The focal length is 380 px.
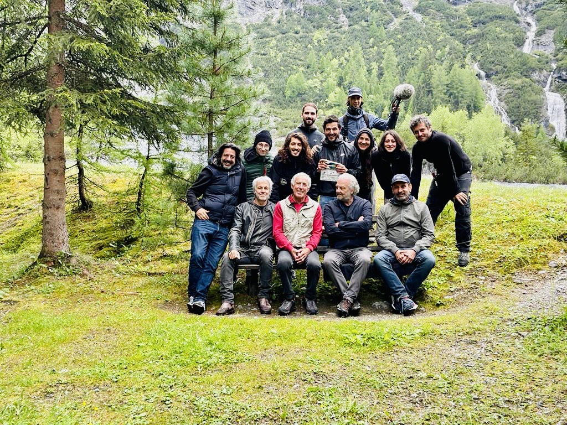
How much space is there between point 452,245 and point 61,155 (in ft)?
24.2

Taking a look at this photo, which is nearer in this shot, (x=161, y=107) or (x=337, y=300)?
(x=337, y=300)

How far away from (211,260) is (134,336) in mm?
1605

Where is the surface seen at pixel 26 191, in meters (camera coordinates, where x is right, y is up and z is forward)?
(-10.48, 0.85, 15.48)

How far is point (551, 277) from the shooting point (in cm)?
548

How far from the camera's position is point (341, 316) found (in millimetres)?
5105

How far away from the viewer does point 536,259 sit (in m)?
5.96

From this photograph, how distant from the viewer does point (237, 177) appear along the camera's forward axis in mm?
6078

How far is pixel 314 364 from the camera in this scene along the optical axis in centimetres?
371

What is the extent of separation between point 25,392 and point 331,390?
2.70 meters

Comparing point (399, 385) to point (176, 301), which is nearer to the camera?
point (399, 385)

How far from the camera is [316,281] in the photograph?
5.36 meters

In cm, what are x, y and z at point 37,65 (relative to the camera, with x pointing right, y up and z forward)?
(-470, 281, 725)

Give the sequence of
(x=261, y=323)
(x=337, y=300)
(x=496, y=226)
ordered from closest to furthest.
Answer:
(x=261, y=323) < (x=337, y=300) < (x=496, y=226)

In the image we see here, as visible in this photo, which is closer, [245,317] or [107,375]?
[107,375]

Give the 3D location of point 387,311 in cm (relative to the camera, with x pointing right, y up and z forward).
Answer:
(146, -138, 532)

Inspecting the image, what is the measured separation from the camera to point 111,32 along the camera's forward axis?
7.00 meters

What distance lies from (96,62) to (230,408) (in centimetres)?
721

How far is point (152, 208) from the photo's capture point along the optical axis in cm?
912

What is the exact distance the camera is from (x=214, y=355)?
12.8 feet

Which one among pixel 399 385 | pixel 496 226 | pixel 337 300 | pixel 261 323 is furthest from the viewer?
pixel 496 226

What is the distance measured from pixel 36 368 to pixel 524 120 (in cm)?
9187

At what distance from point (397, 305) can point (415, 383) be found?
1.95 m
